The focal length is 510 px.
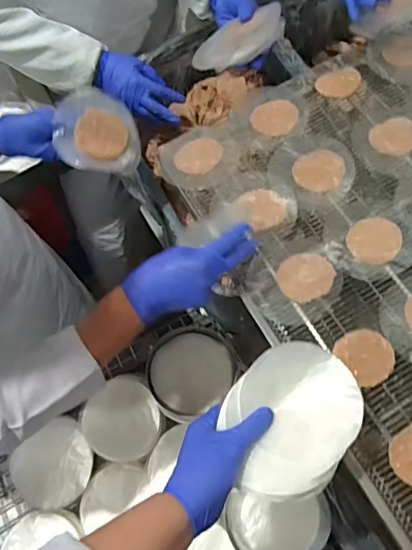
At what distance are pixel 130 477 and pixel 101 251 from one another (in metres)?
0.524

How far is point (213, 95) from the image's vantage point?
1.045m

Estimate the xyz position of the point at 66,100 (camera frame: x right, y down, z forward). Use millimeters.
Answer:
(-208, -261, 770)

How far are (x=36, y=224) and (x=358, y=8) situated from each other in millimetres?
940

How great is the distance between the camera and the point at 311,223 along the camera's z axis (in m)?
0.696

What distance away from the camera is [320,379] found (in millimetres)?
531

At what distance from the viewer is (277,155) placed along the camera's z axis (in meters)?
0.747

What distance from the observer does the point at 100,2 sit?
878 millimetres

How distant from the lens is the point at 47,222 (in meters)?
1.368

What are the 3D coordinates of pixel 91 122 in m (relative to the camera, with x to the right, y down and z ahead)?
(-0.171, -0.228, 0.768)

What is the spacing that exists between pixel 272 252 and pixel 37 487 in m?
0.548

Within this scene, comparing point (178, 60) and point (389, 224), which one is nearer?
point (389, 224)

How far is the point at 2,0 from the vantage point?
0.842 meters

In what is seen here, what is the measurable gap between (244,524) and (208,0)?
0.834 m

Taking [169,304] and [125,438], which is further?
[125,438]

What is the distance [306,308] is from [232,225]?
0.140 m

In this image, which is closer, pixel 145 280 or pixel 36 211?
pixel 145 280

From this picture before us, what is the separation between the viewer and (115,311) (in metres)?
0.605

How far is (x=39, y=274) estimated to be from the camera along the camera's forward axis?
29.71 inches

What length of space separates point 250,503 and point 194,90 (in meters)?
0.788

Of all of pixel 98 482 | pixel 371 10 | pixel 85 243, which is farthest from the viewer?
pixel 85 243

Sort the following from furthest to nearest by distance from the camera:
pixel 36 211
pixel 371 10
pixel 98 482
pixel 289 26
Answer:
pixel 36 211 → pixel 289 26 → pixel 98 482 → pixel 371 10

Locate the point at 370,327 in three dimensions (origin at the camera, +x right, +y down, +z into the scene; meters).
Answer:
(0.204, 0.065, 0.625)
